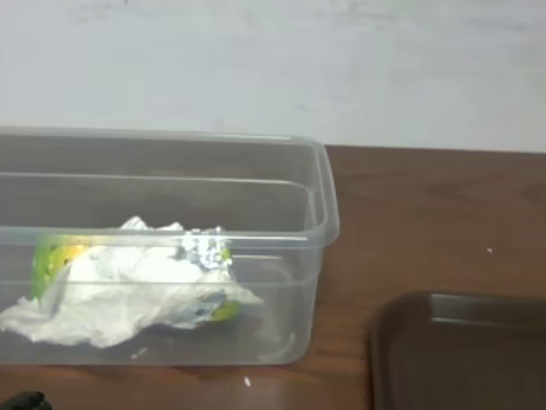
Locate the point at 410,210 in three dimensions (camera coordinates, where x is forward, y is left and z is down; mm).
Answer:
(499, -128, 6)

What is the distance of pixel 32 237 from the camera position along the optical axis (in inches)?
10.49

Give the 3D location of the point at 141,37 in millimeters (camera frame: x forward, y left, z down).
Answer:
(574, 133, -170)

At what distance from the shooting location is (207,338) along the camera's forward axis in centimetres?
32.2

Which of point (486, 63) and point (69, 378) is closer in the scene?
point (69, 378)

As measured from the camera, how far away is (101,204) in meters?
0.41

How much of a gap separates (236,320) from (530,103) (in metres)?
0.46

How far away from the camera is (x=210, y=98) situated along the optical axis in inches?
23.76

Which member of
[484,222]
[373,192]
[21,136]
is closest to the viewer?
[21,136]

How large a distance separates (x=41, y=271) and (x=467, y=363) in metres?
0.25

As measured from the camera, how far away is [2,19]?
56.8 cm

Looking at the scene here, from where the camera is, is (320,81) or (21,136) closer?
(21,136)

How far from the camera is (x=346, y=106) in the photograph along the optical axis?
60.5 centimetres

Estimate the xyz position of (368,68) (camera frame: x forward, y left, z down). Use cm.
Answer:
(58.5, -10.3, -14.6)

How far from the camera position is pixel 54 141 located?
38.4 cm

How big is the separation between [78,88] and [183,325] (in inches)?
14.92

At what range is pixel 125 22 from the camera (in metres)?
0.57

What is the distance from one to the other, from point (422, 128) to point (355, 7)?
15.4 cm

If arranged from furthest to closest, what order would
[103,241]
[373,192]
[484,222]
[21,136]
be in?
[373,192] → [484,222] → [21,136] → [103,241]

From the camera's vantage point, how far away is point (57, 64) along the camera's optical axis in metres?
0.59

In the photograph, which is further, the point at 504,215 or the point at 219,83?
the point at 219,83

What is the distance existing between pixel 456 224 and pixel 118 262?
312mm

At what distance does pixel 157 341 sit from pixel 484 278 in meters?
0.25
